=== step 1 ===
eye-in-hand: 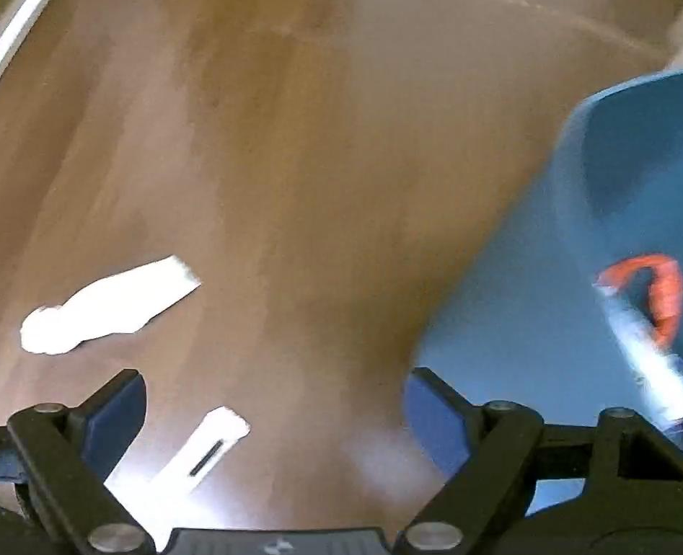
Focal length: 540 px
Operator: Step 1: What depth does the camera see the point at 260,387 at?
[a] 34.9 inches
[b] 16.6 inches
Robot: [b]
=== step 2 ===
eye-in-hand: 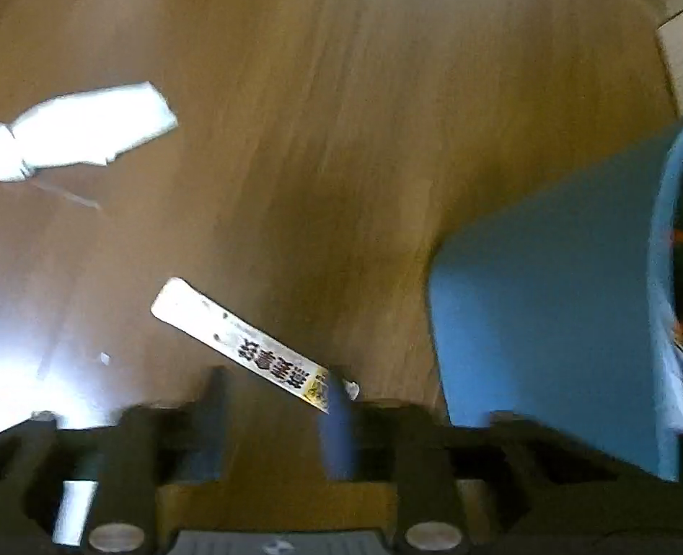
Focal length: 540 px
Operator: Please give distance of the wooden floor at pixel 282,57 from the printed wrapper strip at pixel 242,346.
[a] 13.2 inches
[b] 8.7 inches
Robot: [b]
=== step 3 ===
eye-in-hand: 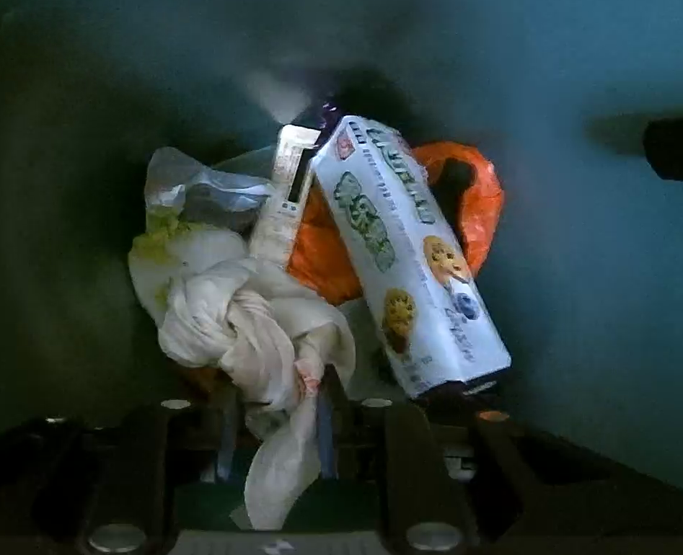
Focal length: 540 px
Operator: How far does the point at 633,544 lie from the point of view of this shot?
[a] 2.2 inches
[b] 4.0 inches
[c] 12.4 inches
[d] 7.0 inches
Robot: [a]
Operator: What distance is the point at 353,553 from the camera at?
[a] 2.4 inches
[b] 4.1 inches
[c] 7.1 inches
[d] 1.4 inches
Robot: [a]
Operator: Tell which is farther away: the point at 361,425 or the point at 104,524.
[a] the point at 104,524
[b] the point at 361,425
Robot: [b]
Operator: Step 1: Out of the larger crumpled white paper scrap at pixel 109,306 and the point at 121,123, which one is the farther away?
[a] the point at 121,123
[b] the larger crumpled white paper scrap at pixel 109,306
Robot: [a]
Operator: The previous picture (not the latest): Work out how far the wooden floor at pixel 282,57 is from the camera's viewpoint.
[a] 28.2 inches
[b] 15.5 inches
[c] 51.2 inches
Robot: [b]
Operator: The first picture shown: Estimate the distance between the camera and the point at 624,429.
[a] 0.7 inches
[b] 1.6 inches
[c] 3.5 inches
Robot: [c]
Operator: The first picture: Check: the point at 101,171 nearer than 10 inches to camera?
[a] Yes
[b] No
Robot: [b]
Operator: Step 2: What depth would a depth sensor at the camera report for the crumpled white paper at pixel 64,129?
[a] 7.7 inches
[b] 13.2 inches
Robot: [b]
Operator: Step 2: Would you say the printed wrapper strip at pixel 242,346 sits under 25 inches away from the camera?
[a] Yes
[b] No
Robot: [a]
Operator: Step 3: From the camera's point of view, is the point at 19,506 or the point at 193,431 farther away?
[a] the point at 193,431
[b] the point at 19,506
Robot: [a]
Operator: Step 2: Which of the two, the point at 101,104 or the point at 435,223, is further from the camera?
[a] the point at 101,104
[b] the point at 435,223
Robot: [b]
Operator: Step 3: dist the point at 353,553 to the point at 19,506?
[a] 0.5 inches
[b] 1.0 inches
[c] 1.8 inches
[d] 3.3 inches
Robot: [c]
